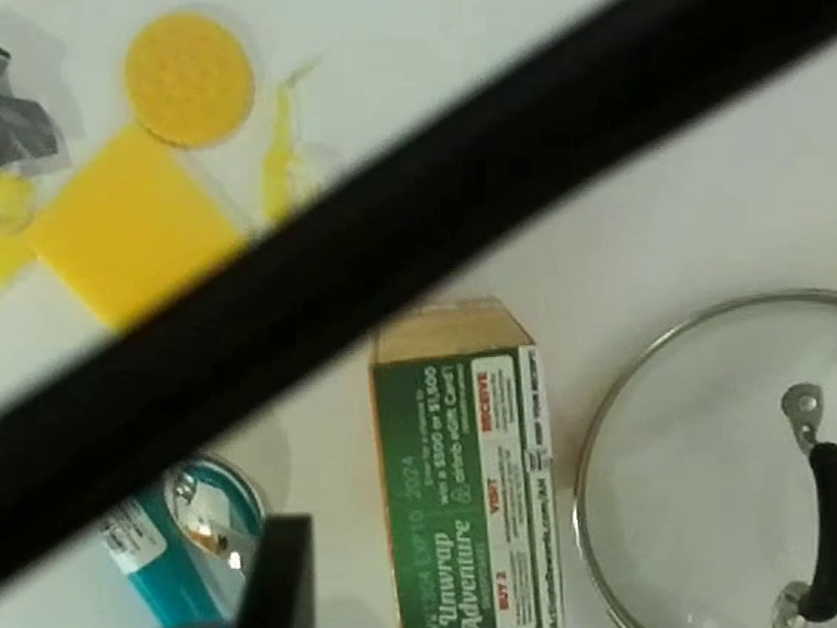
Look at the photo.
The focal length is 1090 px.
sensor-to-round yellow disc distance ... 40.6 centimetres
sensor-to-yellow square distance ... 41.9 centimetres
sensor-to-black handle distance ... 37.9 centimetres
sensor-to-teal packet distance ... 42.9 centimetres
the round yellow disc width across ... 4.8 centimetres
